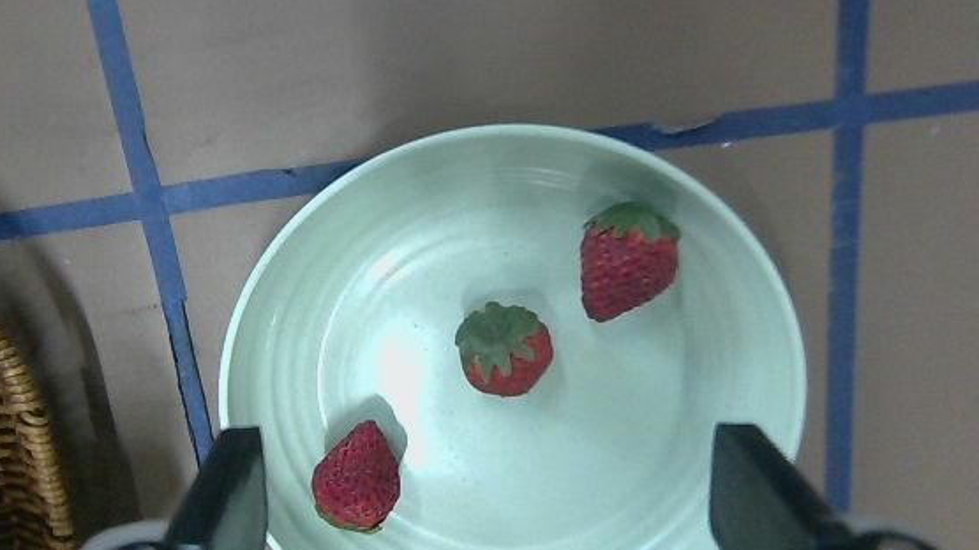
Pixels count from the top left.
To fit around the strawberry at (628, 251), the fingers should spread 2.9 cm.
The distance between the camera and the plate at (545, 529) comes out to 31.0 cm.
